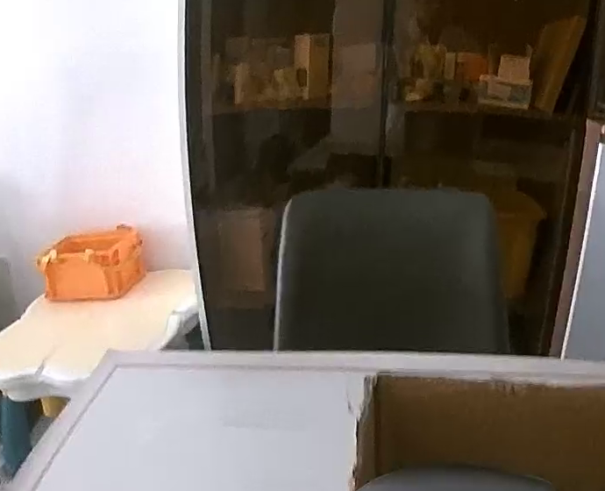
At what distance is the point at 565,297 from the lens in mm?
1052

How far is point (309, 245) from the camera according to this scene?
931 millimetres

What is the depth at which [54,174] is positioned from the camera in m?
1.649

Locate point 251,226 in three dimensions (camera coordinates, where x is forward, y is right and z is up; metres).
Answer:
(1.280, -0.122, 0.047)

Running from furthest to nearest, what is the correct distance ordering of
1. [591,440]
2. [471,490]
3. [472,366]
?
[472,366], [591,440], [471,490]

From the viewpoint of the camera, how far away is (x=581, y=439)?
0.983ft

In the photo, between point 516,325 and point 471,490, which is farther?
point 516,325

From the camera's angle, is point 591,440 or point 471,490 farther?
point 591,440

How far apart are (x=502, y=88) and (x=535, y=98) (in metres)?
0.074

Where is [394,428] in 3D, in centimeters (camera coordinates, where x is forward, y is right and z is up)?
(32.6, 5.7, -11.6)

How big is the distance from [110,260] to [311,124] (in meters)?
0.685

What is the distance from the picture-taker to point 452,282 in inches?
35.52

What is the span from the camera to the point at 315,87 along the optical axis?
1.148m

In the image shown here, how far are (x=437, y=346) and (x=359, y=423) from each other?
66.4cm

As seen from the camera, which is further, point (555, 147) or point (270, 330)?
point (270, 330)

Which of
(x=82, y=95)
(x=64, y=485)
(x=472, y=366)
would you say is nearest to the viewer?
(x=64, y=485)

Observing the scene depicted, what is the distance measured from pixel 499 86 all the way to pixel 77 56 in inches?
48.34

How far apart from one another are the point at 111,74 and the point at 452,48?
0.998m

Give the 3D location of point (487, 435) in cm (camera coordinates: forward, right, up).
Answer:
(31.4, 11.7, -12.0)

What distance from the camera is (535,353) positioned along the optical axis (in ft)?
4.049

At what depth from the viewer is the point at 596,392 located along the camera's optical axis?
11.40 inches

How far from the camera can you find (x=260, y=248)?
1296 millimetres

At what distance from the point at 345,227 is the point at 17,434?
1071 mm
